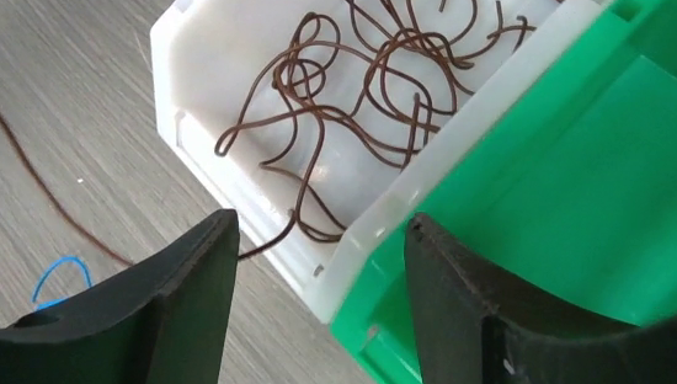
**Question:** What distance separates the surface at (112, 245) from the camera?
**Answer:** 11.3 inches

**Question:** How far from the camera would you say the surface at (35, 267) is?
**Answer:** 11.8 inches

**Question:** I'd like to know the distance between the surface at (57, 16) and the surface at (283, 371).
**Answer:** 9.9 inches

